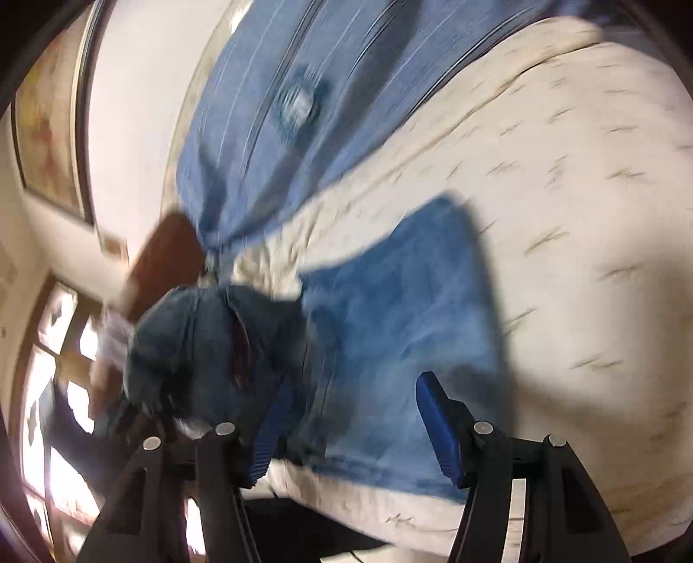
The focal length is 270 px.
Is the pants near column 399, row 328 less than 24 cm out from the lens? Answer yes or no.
Yes
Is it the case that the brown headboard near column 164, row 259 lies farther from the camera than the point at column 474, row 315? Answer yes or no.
Yes
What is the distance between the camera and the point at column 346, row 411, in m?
About 0.208 m
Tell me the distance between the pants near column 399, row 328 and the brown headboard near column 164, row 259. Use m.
About 1.093 m
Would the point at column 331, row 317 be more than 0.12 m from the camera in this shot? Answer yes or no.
Yes
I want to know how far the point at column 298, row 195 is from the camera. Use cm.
About 51.4 cm
